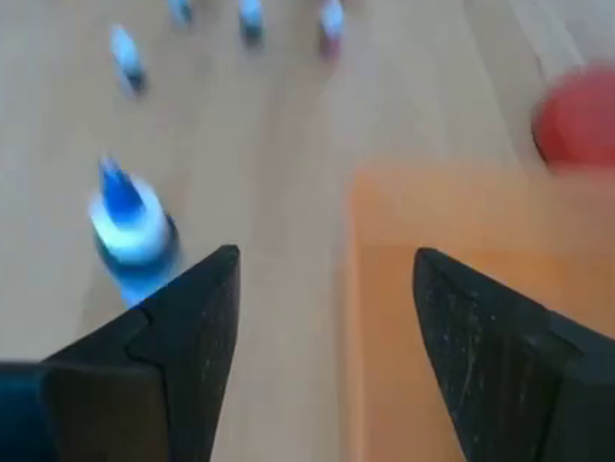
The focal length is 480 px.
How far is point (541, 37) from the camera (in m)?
0.441
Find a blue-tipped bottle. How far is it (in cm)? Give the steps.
Pixel: (133, 227)
Endpoints: (97, 243), (161, 209)
Size in the image = sqrt((161 - 97)^2 + (243 - 209)^2) = 72 px
Actual size ≈ 2.9 cm
Depth = focal length * actual size / size in the image = 480 * 2.9 / 72 = 19.3 cm
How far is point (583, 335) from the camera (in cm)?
6.7
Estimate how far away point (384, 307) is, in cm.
27.1
